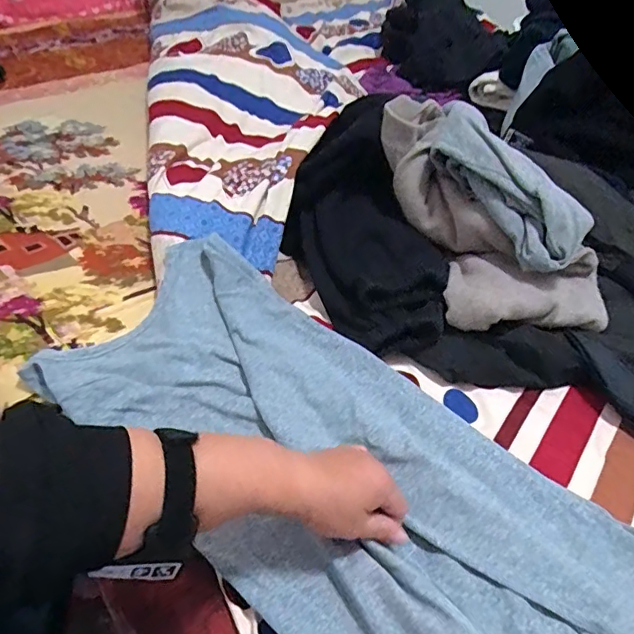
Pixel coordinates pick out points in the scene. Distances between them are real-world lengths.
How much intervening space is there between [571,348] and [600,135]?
56.0cm

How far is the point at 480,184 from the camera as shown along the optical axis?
59.7 centimetres

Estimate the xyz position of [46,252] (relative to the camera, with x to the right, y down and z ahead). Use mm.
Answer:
(-394, -93, 748)

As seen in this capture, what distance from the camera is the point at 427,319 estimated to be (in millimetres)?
562

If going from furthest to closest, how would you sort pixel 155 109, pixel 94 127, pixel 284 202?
pixel 94 127, pixel 155 109, pixel 284 202

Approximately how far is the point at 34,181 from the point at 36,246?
0.26 metres

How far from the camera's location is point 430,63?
4.020 feet

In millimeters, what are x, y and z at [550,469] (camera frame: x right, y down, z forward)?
(229, 149, 502)

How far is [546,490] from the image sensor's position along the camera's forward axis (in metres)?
0.47

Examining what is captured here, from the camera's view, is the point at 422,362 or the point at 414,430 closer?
the point at 414,430

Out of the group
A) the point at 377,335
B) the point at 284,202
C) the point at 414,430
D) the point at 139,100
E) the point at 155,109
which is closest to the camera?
the point at 414,430

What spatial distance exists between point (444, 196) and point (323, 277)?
7.21 inches

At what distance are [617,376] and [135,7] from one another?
2250mm

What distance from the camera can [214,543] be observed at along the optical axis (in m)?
0.42

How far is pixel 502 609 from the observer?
1.326 feet

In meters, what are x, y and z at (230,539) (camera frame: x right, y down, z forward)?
(-0.071, 0.185, 0.426)

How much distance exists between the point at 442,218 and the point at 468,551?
0.38 meters

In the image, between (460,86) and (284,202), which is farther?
(460,86)

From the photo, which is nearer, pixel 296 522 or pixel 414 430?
pixel 296 522

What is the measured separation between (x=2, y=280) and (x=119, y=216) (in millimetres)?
213

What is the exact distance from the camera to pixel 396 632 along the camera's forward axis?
1.218ft

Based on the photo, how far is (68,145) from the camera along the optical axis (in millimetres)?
1073

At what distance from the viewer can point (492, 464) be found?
0.48 metres
